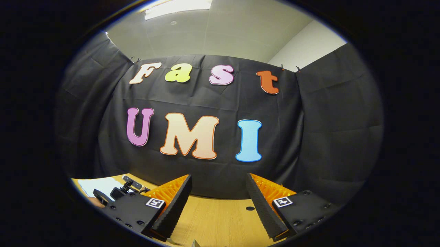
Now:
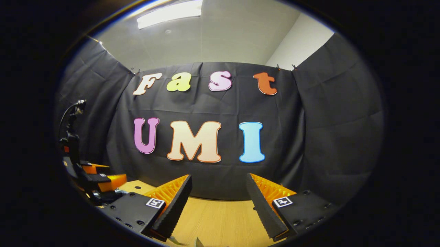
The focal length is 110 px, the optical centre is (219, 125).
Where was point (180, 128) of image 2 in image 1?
[175, 121]
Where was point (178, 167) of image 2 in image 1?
[171, 162]
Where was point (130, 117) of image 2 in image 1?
[124, 106]
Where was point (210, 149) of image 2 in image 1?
[206, 145]
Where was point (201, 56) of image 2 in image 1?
[204, 49]
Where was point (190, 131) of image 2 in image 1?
[186, 125]
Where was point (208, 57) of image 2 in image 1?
[211, 51]
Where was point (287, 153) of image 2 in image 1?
[283, 154]
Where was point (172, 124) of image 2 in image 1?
[167, 116]
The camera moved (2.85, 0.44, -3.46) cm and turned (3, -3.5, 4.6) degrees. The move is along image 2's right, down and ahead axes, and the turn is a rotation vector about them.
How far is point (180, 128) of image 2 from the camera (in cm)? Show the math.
Same point in image 1: (175, 121)
Lens distortion: small
Corrected for the turn = (175, 121) rotated by (-3, 3.5, -4.6) degrees = (183, 130)
Disparity in x = 183 - 180 = 3 px, too small to triangulate
Depth by eye: about 72.8 cm
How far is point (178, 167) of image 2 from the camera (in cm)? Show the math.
Same point in image 1: (171, 162)
Lens distortion: too large to triangulate
Depth by eye: about 66.2 cm
